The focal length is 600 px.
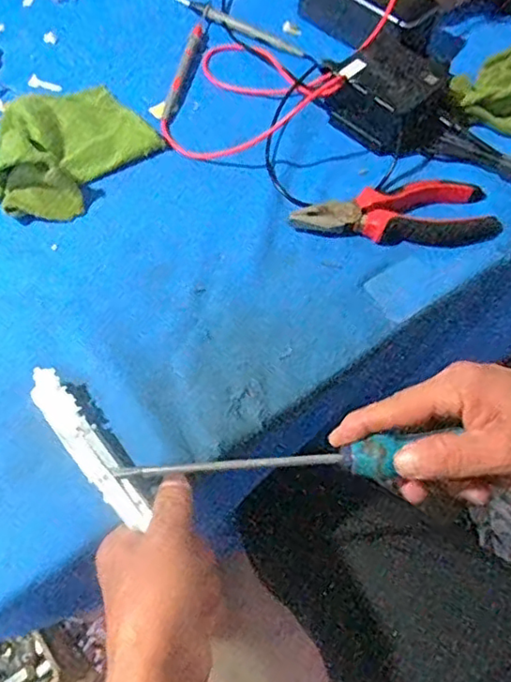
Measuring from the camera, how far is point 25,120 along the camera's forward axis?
507 millimetres

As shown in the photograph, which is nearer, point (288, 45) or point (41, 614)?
point (41, 614)

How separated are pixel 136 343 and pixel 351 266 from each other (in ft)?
0.57

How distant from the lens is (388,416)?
1.140ft

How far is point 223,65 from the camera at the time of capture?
583mm

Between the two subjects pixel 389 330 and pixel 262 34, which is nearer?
pixel 389 330

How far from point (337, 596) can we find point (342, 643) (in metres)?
0.04

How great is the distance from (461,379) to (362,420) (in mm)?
59

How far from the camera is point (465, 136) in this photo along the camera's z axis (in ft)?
1.69

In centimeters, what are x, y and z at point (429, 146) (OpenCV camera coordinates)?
(14.7, -16.3, 51.8)

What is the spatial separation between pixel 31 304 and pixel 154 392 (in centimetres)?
11.6

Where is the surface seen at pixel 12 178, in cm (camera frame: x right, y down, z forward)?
(-19.2, -12.8, 47.6)

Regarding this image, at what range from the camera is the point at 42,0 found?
0.62 m

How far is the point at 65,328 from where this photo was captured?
0.43 meters

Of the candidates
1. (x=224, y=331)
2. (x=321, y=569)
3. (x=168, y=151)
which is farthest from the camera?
(x=321, y=569)

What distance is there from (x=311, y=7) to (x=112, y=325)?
38.1cm

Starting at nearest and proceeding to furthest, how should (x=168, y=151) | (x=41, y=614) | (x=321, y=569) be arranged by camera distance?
(x=41, y=614), (x=168, y=151), (x=321, y=569)

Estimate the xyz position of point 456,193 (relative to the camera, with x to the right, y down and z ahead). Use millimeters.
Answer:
(160, -117, 490)

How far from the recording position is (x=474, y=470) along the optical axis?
329mm

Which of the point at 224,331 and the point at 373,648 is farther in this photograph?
the point at 373,648

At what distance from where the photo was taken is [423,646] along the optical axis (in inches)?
21.29

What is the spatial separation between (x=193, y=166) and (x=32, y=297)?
0.570 feet

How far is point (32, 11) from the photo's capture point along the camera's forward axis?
61.3cm
